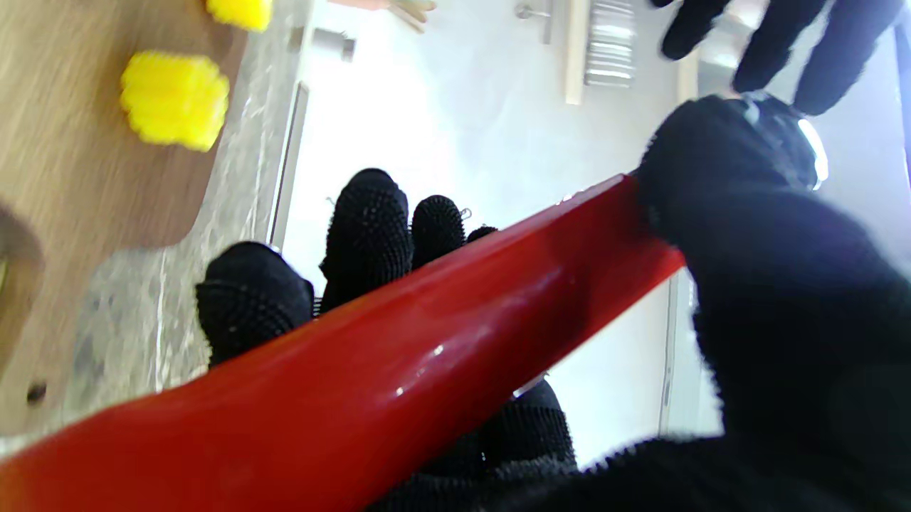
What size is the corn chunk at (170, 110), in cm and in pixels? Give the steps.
Real size ≈ 4.7 cm
Opposite edges: (166, 145), (179, 55)
Size in pixels = √((179 - 166)² + (145 - 55)²) = 91 px
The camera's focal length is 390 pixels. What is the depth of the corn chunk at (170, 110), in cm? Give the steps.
Distance = focal length · real size / size in pixels = 390 · 4.7 / 91 = 20.1 cm
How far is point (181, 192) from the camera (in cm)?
26.4
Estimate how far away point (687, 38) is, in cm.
20.1
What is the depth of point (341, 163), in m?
0.636
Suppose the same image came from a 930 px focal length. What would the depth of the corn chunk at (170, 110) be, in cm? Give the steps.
Distance = focal length · real size / size in pixels = 930 · 4.7 / 91 = 48.0 cm
